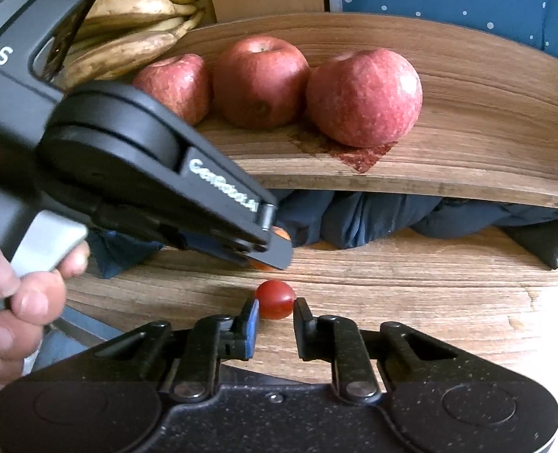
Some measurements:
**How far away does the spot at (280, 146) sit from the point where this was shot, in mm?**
177mm.

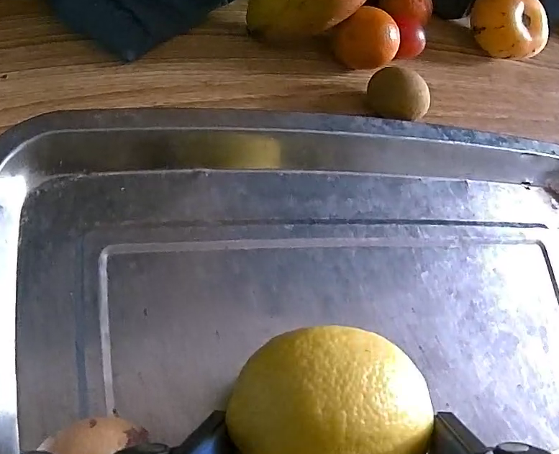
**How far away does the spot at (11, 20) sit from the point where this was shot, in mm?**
222mm.

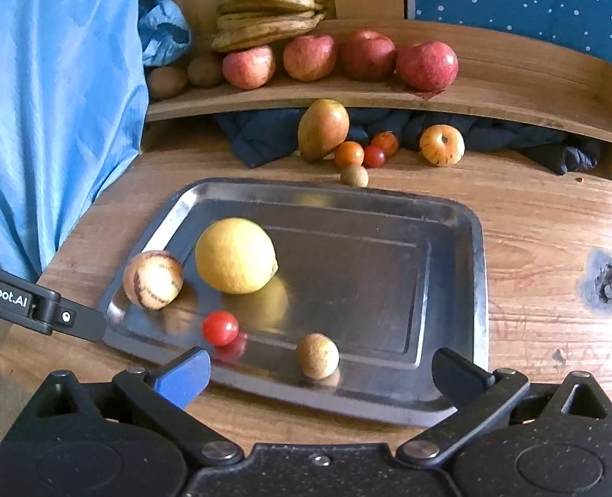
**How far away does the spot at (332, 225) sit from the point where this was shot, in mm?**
304mm.

